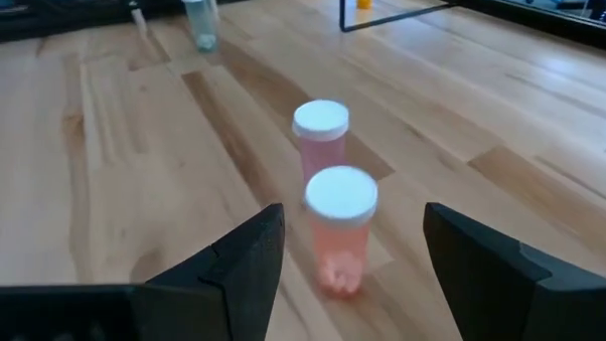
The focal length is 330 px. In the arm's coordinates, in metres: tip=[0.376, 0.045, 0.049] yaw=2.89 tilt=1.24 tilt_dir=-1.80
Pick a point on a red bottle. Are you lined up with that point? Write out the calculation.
Red bottle: at (341, 231)
Going straight down, the gripper lands at: (360, 223)
Error right in the picture ≈ -0.007 m
Error up in the picture ≈ 0.001 m
Picture right, in the arm's axes = (cos(yaw), sin(yaw)) = (cos(2.89), sin(2.89)) = (-0.969, 0.249)
Picture up, in the arm's axes = (-sin(yaw), cos(yaw)) = (-0.249, -0.969)
Move = error right · picture right + error up · picture up = -0.007 · (-0.969, 0.249) + 0.001 · (-0.249, -0.969) = (0.007, -0.003) m
New position = tip + move = (0.376, 0.045) + (0.007, -0.003) = (0.383, 0.042) m
Distance to move = √(0.007² + (-0.003)²) = 0.008 m
Lined up (within 0.02 m)? 0.008 < 0.02, so yes
